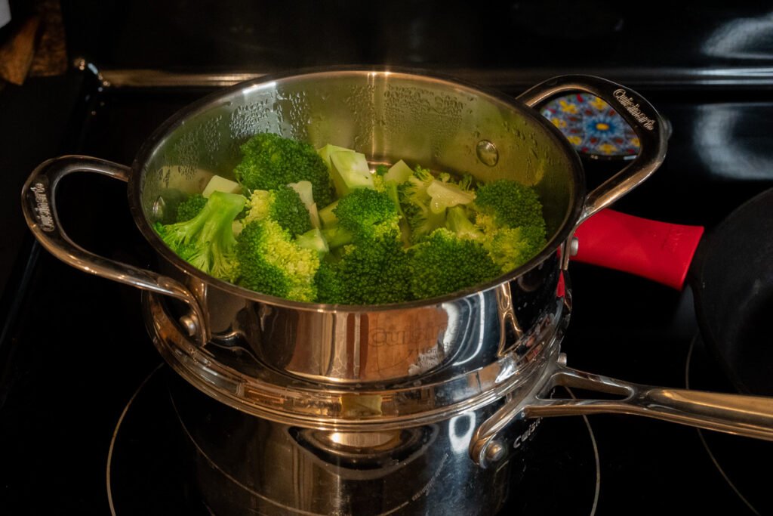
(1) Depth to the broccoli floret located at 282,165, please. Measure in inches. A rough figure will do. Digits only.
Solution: 23
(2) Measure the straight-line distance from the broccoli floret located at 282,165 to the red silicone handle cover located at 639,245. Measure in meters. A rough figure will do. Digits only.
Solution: 0.19
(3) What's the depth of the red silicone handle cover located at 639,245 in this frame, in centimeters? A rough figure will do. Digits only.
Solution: 64
